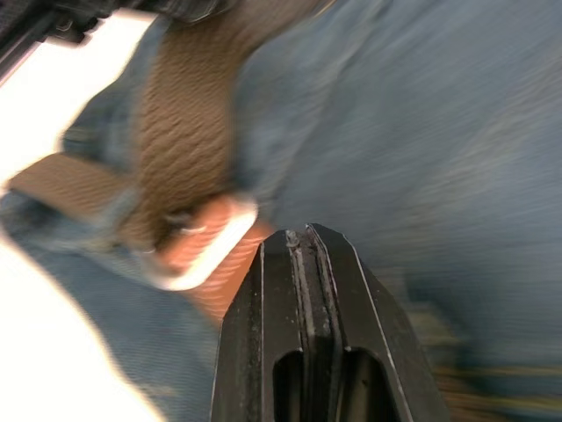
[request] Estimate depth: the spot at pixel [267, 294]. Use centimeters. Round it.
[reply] 7 cm
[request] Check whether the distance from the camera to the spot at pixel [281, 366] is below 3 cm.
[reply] no
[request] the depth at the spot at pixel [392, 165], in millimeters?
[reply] 117 mm
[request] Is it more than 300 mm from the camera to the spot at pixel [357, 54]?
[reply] no
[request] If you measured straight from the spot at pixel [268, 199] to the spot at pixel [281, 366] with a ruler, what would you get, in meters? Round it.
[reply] 0.08 m
